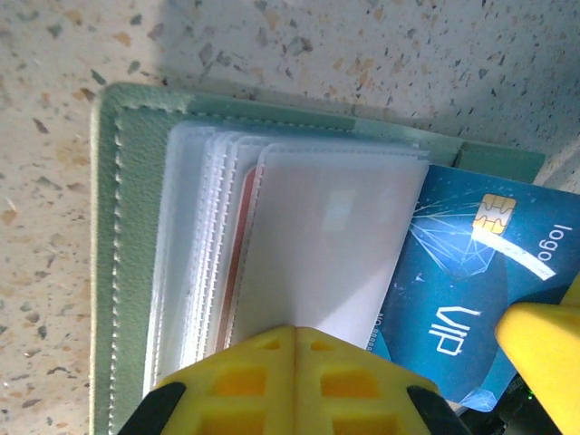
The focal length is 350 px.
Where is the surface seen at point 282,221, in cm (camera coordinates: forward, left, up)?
(7.6, 0.2, -0.1)

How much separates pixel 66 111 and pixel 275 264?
4.9 centimetres

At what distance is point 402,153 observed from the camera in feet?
0.30

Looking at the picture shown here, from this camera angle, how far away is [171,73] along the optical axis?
0.06 metres

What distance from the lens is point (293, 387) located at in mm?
63

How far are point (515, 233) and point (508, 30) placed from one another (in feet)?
0.21

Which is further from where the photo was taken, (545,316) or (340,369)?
(545,316)

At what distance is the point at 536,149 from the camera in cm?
15.7

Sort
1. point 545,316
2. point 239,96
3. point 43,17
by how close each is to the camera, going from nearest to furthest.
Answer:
point 43,17 < point 239,96 < point 545,316

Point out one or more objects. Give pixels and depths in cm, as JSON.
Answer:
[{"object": "blue credit card", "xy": [462, 272], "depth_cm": 10.4}]

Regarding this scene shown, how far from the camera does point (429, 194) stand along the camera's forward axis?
101 mm

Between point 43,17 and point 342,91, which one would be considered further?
point 342,91

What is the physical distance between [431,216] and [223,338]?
6.7 centimetres

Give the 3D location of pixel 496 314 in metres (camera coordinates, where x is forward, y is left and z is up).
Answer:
(0.105, -0.062, -0.029)

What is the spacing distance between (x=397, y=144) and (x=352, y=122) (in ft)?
0.05

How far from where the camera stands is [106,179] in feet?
0.21

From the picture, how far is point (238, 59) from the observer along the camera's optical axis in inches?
2.67

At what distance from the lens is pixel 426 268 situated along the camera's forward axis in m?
0.11
